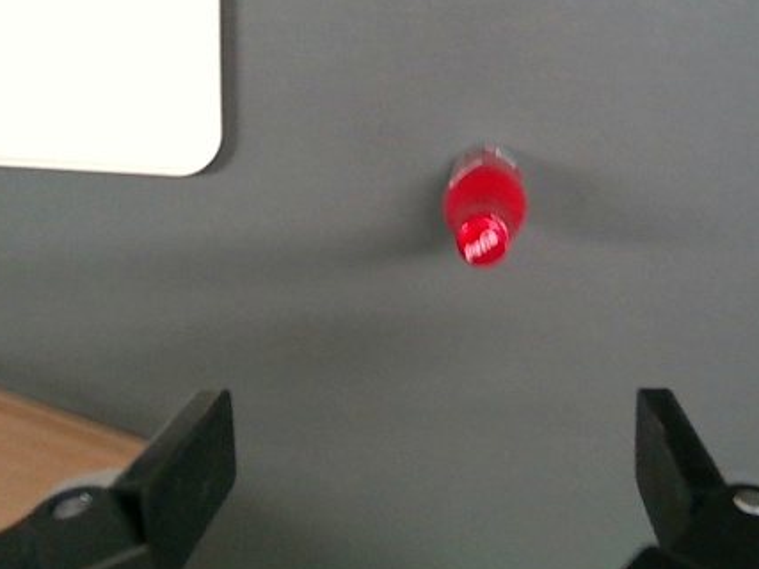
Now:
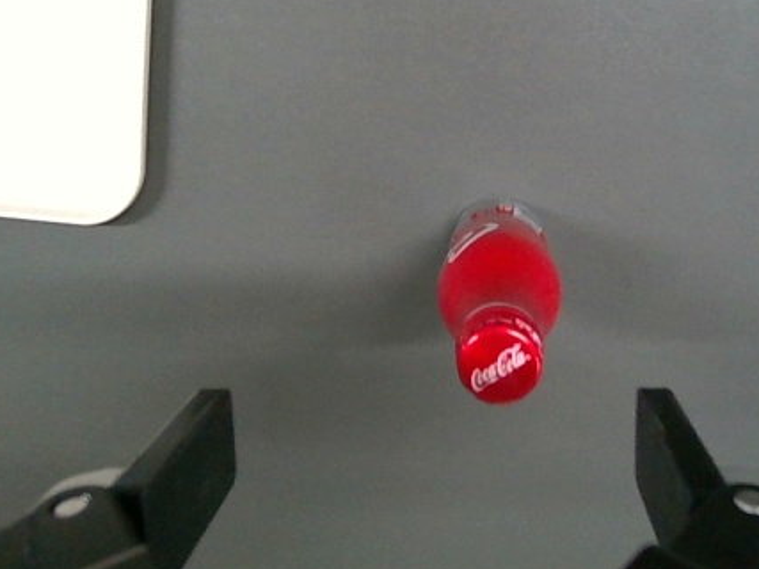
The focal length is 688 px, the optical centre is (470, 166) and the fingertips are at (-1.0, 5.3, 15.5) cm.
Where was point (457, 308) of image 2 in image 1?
[454, 217]
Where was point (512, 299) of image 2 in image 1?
[488, 208]
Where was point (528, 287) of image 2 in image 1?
[500, 201]
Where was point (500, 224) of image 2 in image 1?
[484, 161]
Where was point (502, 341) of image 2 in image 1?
[483, 228]
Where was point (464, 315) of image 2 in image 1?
[458, 220]
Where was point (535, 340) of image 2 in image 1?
[505, 230]
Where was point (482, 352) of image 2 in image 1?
[470, 235]
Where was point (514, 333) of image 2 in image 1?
[487, 226]
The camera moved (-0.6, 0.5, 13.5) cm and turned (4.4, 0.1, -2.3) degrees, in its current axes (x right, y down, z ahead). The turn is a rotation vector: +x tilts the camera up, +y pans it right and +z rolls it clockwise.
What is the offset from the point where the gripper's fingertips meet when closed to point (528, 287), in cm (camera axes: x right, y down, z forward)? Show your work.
Match in image 1: (500, 201)
Lens distortion: small
Corrected for the turn = (500, 201) rotated by (-4.4, -0.1, 2.3) degrees = (496, 255)
Parallax in x = 496 - 528 = -32 px
Pixels from centre = 496 - 470 = 26 px
Depth = (focal length * move right - pixels from centre * move ahead) / parallax = (688 * (-0.6) - 26 * 13.5) / (-32) = (-412.8 - 351) / (-32) = -763.8 / (-32) = 23.9 cm
Right of the camera = (x - centre x) * depth / focal length = (528 - 470) * 23.9 / 688 = 2.0 cm
Down from the camera = (y - centre y) * depth / focal length = (287 - 166) * 23.9 / 688 = 4.2 cm
From the fingertips = (right, down, depth) - fingertips = (2.0, 4.2, 23.9) - (-1.0, 5.3, 15.5) = (3.0, -1.1, 8.4) cm
Would closing now pinch that exact spot? no
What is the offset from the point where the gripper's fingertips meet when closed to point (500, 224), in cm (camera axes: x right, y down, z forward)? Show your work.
Match in image 1: (484, 161)
Lens distortion: small
Corrected for the turn = (484, 161) rotated by (-4.4, -0.1, 2.3) degrees = (482, 214)
Parallax in x = 482 - 500 = -18 px
Pixels from centre = 482 - 470 = 12 px
Depth = (focal length * move right - pixels from centre * move ahead) / parallax = (688 * (-0.6) - 12 * 13.5) / (-18) = (-412.8 - 162) / (-18) = -574.8 / (-18) = 31.9 cm
Right of the camera = (x - centre x) * depth / focal length = (500 - 470) * 31.9 / 688 = 1.4 cm
Down from the camera = (y - centre y) * depth / focal length = (224 - 166) * 31.9 / 688 = 2.7 cm
From the fingertips = (right, down, depth) - fingertips = (1.4, 2.7, 31.9) - (-1.0, 5.3, 15.5) = (2.4, -2.6, 16.4) cm
Would closing now pinch that exact spot? no
